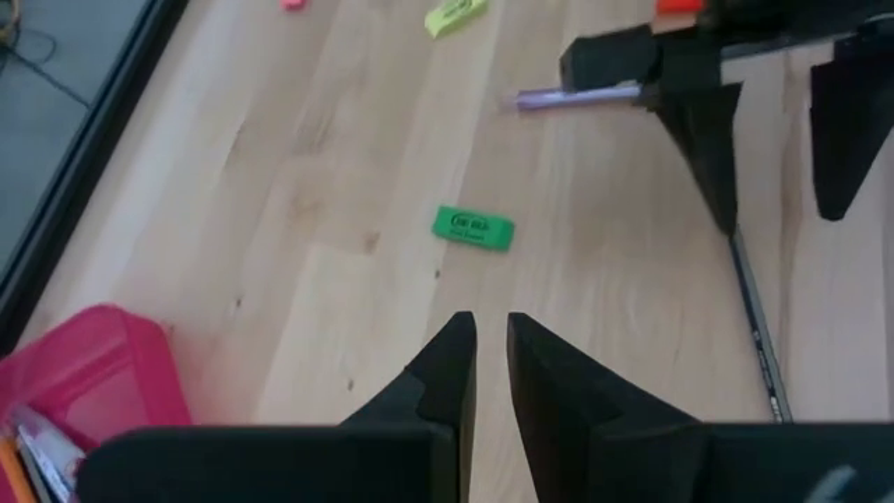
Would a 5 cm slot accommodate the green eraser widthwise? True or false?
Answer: True
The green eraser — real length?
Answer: 4.9 cm
